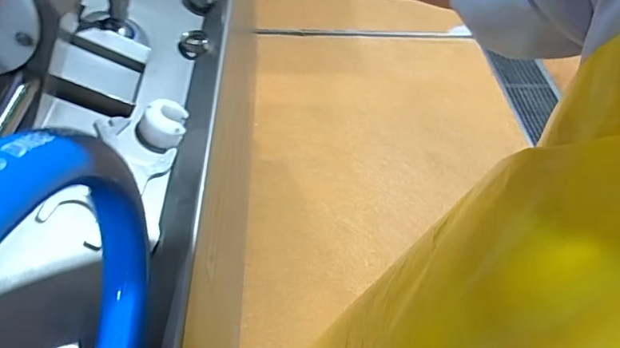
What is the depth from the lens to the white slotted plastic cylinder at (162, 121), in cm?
65.5
